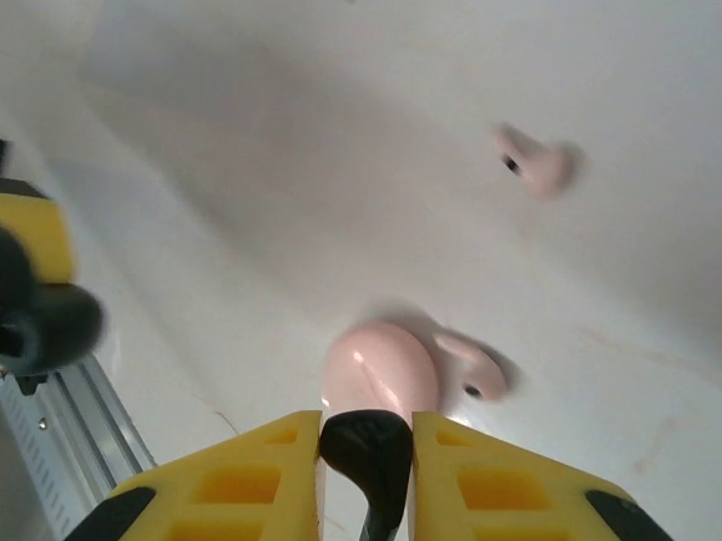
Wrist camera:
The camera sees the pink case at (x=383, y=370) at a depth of 181 millimeters.
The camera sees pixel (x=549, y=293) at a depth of 167 millimeters.
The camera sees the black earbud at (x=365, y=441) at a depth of 81 millimeters.
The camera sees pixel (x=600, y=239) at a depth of 158 millimeters.
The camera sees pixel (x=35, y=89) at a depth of 417 millimeters.
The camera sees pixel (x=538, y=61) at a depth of 171 millimeters.
